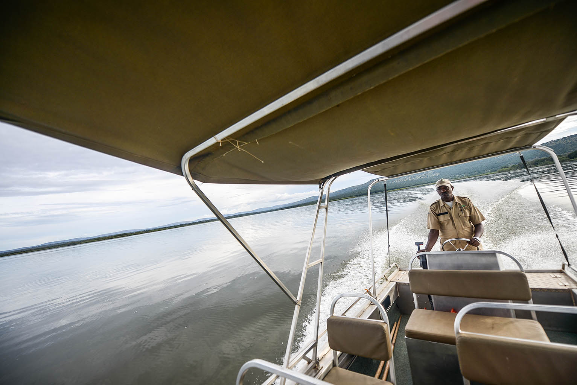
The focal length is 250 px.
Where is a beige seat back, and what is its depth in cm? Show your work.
Position in the image: (471, 283)
Opposite edges: (408, 280), (530, 288)
Span in the image = sqrt((530 - 408)**2 + (288 - 280)**2) = 122 px
True span ~ 87.6 cm
Distance from the camera = focal length * true span / span in the image = 250 * 87.6 / 122 = 179.5 cm
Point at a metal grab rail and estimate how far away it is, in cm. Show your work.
Position in the image: (475, 252)
Opposite edges: (408, 264), (524, 272)
Span in the image = sqrt((524 - 408)**2 + (272 - 264)**2) = 116 px
True span ~ 94.8 cm
Distance from the camera = focal length * true span / span in the image = 250 * 94.8 / 116 = 204.3 cm
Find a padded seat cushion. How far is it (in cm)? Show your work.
Position in the image: (470, 324)
Opposite edges: (407, 324), (544, 330)
Span in the image = sqrt((544 - 407)**2 + (330 - 324)**2) = 137 px
True span ~ 91.8 cm
Distance from the camera = focal length * true span / span in the image = 250 * 91.8 / 137 = 167.5 cm
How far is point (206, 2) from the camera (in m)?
0.729
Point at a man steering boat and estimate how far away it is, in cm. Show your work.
Position in the image: (453, 220)
Opposite edges: (437, 180), (466, 249)
Span in the image = sqrt((466 - 437)**2 + (249 - 180)**2) = 75 px
True span ~ 75.7 cm
Distance from the camera = focal length * true span / span in the image = 250 * 75.7 / 75 = 252.3 cm
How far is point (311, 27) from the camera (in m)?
0.795
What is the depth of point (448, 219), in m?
2.575
